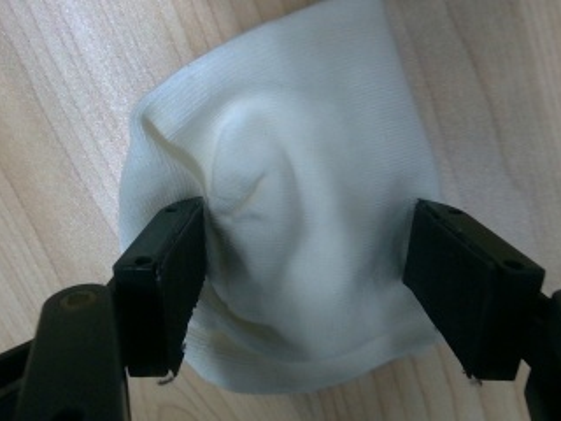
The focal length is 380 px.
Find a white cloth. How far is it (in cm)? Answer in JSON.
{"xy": [284, 218], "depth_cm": 9.1}
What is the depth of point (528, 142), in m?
0.11
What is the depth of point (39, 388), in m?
0.05
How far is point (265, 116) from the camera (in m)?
0.09
